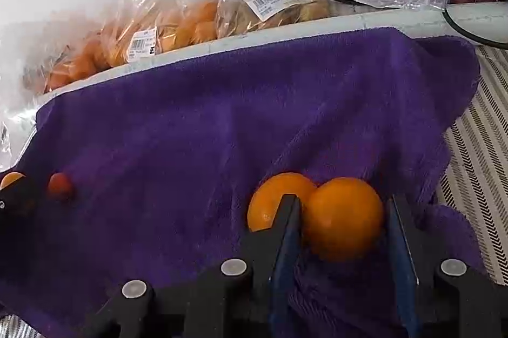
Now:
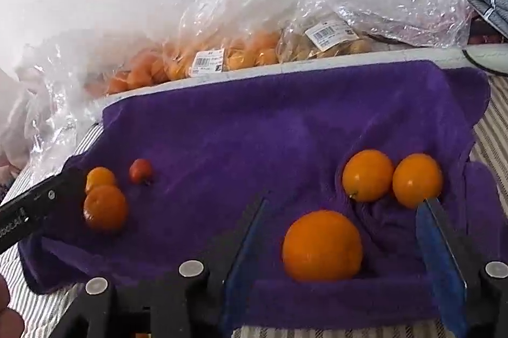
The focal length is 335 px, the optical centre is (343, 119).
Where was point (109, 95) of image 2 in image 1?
[46, 94]
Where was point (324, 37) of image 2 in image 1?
[266, 3]
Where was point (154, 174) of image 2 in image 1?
[73, 189]
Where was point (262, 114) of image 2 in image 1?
[187, 107]
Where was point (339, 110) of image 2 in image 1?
[274, 100]
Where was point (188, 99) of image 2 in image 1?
[112, 93]
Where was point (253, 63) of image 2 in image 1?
[187, 42]
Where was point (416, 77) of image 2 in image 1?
[376, 51]
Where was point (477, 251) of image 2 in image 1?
on the gripper
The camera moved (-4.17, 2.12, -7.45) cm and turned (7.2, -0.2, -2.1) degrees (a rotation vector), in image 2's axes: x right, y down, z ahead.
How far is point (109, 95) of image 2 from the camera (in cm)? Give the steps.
Same point in image 1: (46, 94)
Lens distortion: too large to triangulate
Depth by eye ~ 35.5 cm
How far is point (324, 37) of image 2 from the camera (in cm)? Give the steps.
Same point in image 1: (266, 3)
Lens distortion: too large to triangulate
Depth by eye ~ 36.5 cm
